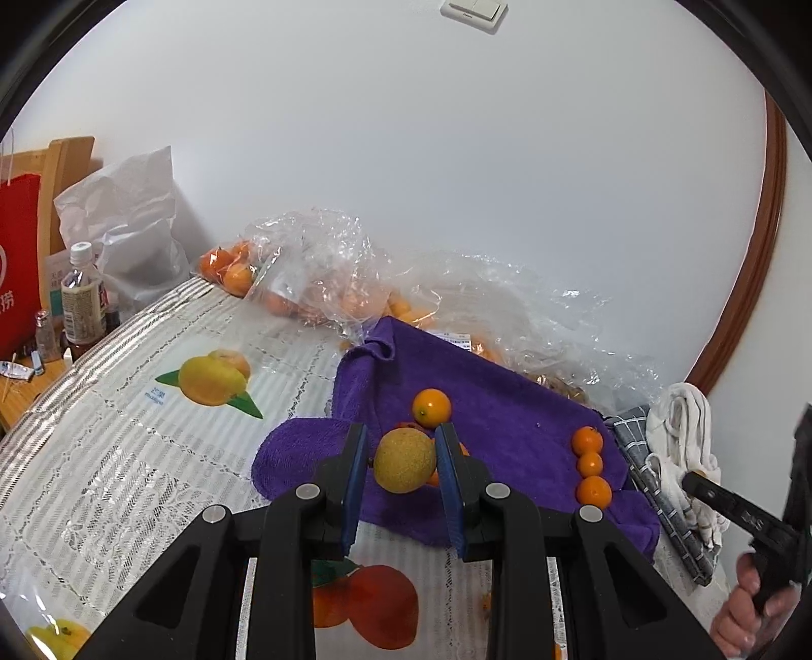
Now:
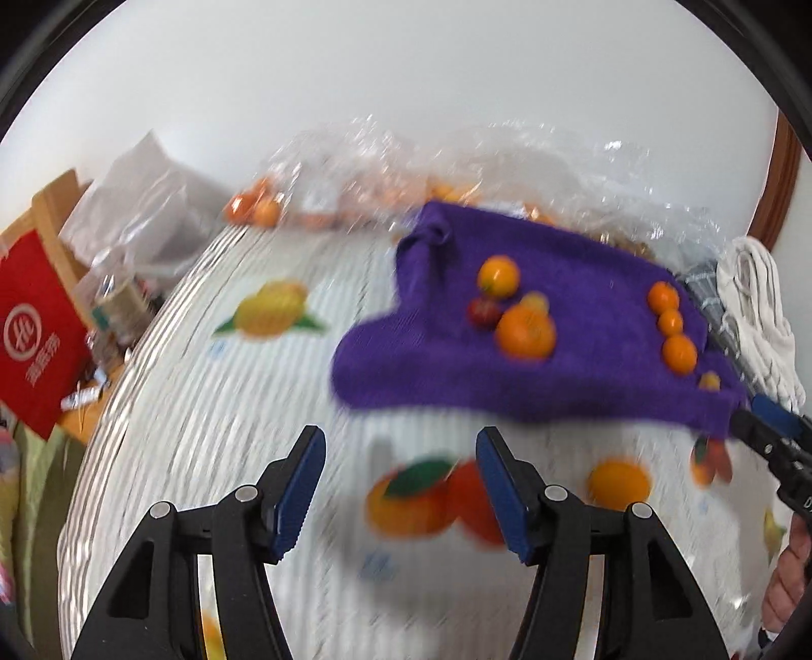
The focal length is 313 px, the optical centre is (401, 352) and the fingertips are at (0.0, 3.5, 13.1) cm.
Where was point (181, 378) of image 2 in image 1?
[116, 408]
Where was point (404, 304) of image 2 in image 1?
[337, 412]
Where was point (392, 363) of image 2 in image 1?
[313, 466]
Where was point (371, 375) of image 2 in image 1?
[291, 472]
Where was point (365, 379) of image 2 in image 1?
[284, 474]
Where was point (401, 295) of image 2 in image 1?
[337, 402]
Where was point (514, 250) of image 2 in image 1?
[452, 380]
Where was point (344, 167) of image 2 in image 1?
[319, 261]
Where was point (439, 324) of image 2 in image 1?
[365, 439]
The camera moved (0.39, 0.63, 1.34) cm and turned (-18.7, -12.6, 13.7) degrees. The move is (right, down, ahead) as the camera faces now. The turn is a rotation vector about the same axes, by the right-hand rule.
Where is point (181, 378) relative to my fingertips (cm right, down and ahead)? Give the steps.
Same point in image 1: (116, 408)
Lens distortion: too large to triangulate
Depth by eye ≈ 17.2 cm
Right of the camera ≈ -14.8 cm
Down from the camera ≈ 1.7 cm
From the fingertips = (right, down, depth) - fingertips = (-14.8, 1.7, 17.2) - (0.0, 3.5, 13.1) = (-14.8, -1.8, 4.1) cm
Would closing now pinch that exact spot? no
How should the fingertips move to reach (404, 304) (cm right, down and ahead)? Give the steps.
Same point in image 1: (337, 412)
Lens distortion: too large to triangulate
Depth by eye ≈ 18.6 cm
Right of the camera = (x - centre x) × depth / focal length = (404 - 401) × 18.6 / 313 = 0.2 cm
Down from the camera = (y - centre y) × depth / focal length = (304 - 352) × 18.6 / 313 = -2.9 cm
From the fingertips = (right, down, depth) - fingertips = (0.2, -2.9, 18.6) - (0.0, 3.5, 13.1) = (0.2, -6.4, 5.5) cm
Would closing now pinch that exact spot? no
